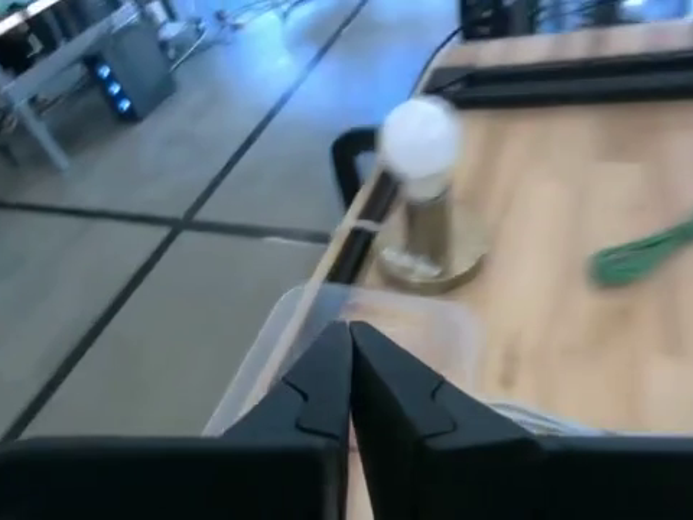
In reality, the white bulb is 5.9 cm wide.
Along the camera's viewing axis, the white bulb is 32.7 cm out.
